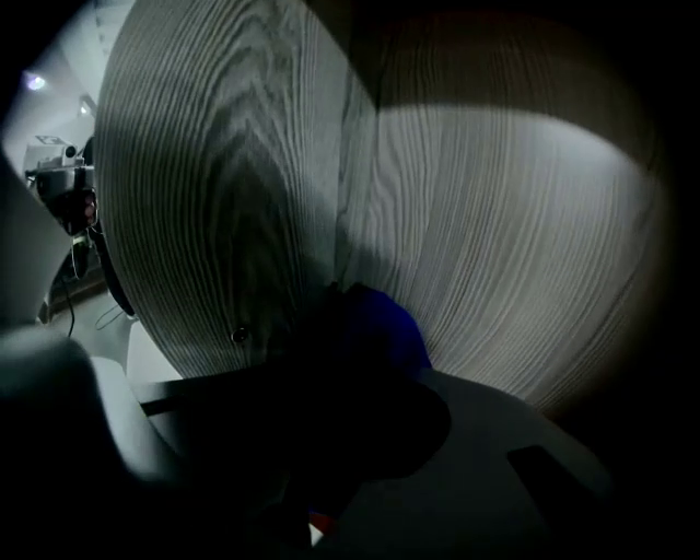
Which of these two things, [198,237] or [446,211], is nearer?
[198,237]

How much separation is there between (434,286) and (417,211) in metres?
0.049

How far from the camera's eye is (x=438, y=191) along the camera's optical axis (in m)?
0.081

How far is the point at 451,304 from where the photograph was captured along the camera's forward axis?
0.098 meters

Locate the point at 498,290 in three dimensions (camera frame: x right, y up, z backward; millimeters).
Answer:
(84, -8, -76)

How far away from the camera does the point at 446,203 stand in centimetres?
8.0

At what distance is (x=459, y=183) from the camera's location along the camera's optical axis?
7.2 centimetres

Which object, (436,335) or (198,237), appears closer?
(198,237)

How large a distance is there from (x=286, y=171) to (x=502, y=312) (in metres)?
0.144

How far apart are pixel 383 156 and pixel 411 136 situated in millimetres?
22

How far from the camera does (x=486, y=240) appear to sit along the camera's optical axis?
7.3 cm

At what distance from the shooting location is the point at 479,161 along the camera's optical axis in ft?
0.200

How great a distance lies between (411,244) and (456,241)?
2.8 centimetres

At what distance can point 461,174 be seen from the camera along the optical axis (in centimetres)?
7.0

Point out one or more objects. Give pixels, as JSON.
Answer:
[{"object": "bunched blue cloth", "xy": [392, 328]}]

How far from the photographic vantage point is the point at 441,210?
0.083 m

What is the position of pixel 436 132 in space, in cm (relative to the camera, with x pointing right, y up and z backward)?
(4.7, 7.9, -6.7)
